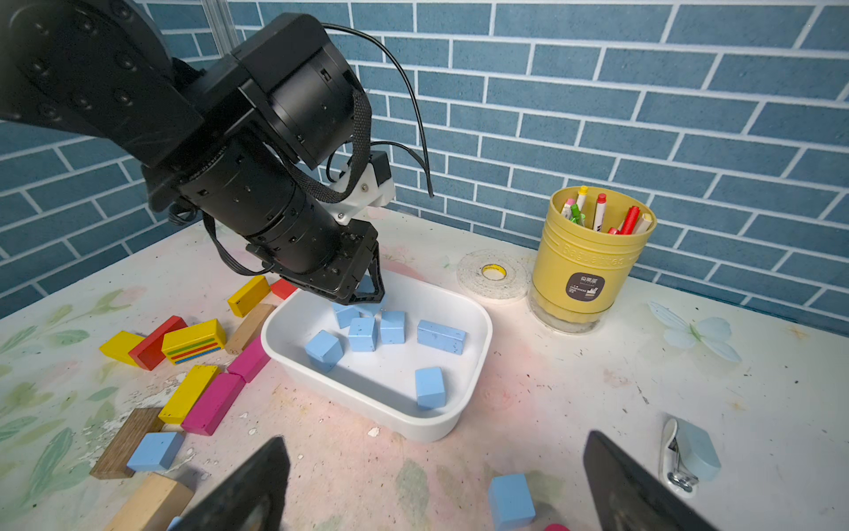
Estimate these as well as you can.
Q1. If the small pale-blue stapler at [689, 452] were dragged vertically to the bottom of the photo, would the bottom-right quarter contain it?
A1. yes

Q2. Is the small pale-blue stapler at [689, 452] closer to the image's left edge than to its right edge?
A2. no

